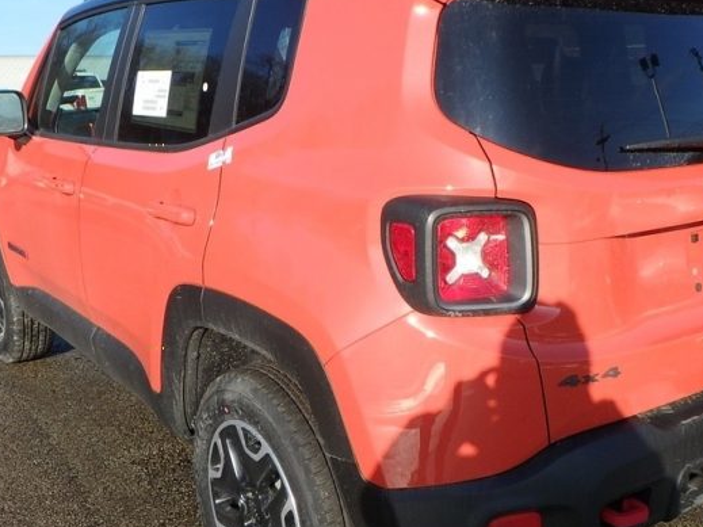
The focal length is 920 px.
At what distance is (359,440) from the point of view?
84.6 inches

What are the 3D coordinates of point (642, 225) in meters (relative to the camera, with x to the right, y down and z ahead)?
(0.73, -0.09, 2.25)

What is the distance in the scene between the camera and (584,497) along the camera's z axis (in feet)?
6.83

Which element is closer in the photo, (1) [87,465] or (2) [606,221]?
(2) [606,221]

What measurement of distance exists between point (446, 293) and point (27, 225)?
2873 mm

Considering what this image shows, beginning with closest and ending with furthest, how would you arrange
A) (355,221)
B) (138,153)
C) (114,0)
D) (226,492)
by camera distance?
(355,221), (226,492), (138,153), (114,0)

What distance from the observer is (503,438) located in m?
2.07

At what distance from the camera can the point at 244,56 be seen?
2.77m

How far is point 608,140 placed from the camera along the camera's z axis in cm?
225

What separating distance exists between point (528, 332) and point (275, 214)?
0.74 metres

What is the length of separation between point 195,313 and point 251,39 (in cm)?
83

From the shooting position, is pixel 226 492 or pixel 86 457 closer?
pixel 226 492

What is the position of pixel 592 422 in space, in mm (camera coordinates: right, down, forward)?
(582, 383, 2179)

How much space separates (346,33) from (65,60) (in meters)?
2.36

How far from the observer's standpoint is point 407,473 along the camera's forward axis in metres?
2.09

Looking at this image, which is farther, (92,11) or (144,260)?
(92,11)

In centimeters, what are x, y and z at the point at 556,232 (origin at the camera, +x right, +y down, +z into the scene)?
(47, -7, 210)

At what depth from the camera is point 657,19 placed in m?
2.48

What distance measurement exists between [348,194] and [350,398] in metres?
0.48

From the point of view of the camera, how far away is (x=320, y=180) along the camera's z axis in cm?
230

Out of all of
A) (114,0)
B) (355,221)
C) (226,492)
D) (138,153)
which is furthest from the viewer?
(114,0)

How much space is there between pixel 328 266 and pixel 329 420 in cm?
37

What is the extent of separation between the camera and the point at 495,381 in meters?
2.05
